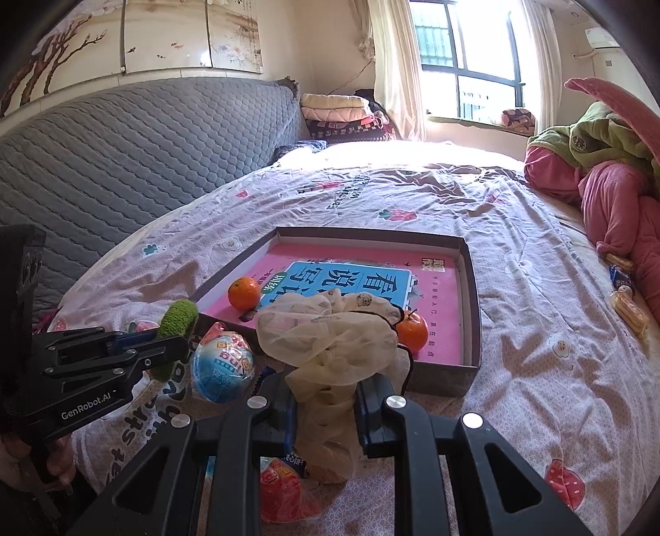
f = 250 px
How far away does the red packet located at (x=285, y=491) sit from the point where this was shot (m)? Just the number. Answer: 0.104
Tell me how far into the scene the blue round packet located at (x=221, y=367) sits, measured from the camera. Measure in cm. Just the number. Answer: 16.8
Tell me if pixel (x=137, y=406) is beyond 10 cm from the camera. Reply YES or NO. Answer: YES
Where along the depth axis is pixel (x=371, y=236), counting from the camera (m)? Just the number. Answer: 0.369
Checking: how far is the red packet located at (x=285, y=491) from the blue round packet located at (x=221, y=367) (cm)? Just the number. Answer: 9.9
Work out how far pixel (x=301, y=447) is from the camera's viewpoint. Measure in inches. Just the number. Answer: 3.7
